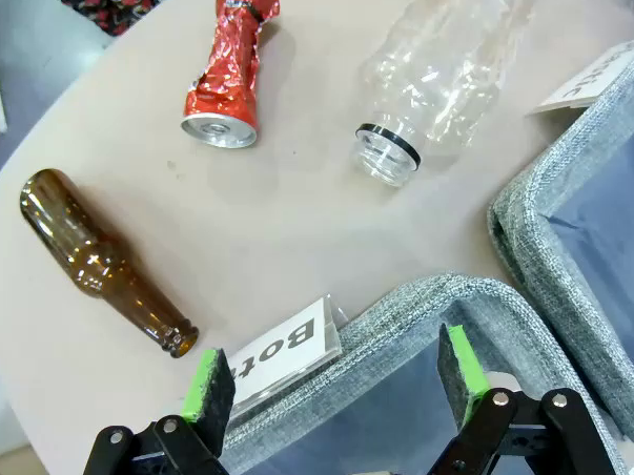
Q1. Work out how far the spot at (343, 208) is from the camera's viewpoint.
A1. ~255 mm

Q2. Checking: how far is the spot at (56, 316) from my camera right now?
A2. ~282 mm

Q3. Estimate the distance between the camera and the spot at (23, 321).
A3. ~289 mm

